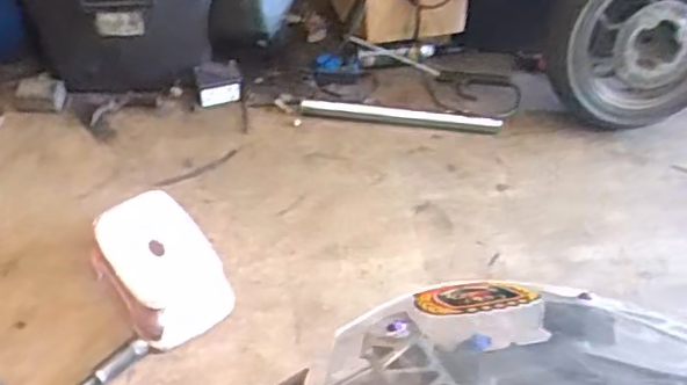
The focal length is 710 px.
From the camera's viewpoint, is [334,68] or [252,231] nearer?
[252,231]

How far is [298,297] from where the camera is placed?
5.061ft

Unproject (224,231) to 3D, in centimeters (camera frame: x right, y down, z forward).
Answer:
(-27.7, 9.0, 164.0)

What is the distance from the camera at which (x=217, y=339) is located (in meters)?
1.486

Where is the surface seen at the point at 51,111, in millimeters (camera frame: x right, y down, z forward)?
(-756, -209, 1826)

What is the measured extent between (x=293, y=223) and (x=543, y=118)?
72.2cm

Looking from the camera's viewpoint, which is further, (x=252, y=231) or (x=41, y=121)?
(x=41, y=121)

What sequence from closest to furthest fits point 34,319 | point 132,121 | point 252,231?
point 34,319 < point 252,231 < point 132,121

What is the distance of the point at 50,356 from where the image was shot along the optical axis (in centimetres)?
145.5

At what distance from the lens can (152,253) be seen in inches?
56.24

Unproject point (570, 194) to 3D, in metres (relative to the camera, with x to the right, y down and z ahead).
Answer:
(0.563, 0.004, 1.749)

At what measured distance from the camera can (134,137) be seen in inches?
70.22

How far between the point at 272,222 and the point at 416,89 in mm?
547

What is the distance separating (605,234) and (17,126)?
150.2 cm

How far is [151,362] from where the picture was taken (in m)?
1.422

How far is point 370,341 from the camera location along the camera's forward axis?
415 mm

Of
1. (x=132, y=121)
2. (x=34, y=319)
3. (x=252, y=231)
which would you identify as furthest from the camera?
(x=132, y=121)

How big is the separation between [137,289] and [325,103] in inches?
28.74

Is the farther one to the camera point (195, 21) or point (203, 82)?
point (203, 82)

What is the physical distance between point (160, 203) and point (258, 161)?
0.304 m

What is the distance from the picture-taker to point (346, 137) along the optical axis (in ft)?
5.908

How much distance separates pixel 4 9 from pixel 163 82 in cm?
41.4

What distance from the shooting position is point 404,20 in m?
1.853
